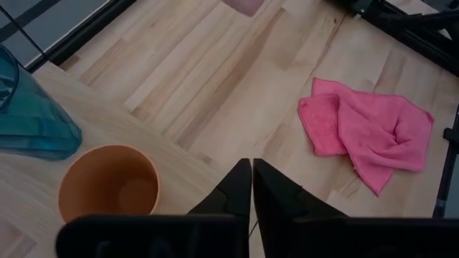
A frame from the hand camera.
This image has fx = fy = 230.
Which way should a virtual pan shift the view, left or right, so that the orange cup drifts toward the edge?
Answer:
right
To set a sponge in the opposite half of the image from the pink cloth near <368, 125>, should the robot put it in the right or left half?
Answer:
left
